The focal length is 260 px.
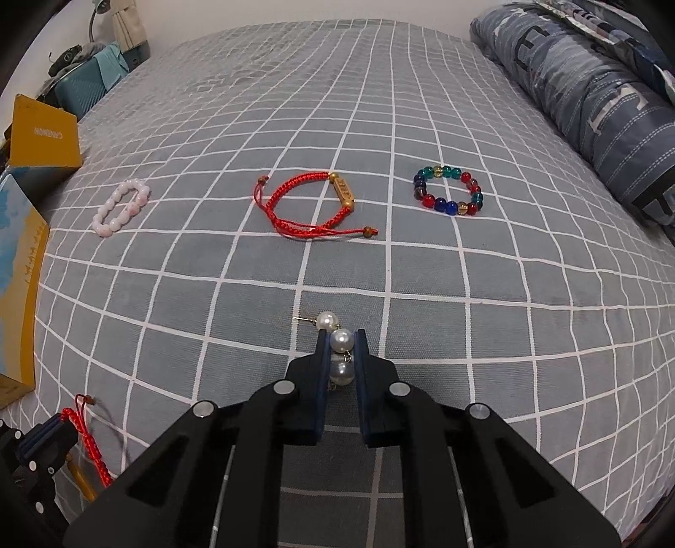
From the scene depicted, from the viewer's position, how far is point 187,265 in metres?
0.150

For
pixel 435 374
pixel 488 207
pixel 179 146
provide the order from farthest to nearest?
pixel 179 146 > pixel 488 207 > pixel 435 374

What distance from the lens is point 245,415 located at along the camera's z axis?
63 mm

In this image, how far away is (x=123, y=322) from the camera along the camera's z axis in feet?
0.413

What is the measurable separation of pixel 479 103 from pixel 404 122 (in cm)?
23.8

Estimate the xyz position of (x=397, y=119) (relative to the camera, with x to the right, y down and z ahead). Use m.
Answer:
(0.065, -0.190, 0.272)

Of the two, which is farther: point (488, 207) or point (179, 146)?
point (179, 146)

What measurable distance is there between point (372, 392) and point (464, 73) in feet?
2.376

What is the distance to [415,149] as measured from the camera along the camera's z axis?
23.2 cm

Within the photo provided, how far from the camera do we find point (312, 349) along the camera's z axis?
128 mm

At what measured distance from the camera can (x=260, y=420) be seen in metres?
0.061

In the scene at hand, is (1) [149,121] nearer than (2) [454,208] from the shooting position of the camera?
No

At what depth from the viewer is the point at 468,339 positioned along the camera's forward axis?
0.433ft

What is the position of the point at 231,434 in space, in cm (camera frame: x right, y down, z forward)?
(-3.5, 4.9, 6.3)

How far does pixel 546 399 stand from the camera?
0.111m

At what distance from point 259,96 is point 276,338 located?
0.372 metres

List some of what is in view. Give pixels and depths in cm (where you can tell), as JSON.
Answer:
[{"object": "gold bar", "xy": [342, 189], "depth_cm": 18.3}, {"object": "pink bead bracelet", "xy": [122, 207]}, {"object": "pearl earring", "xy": [340, 339], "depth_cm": 11.8}, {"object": "multicoloured bead bracelet", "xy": [448, 191]}]

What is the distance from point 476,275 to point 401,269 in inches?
1.99
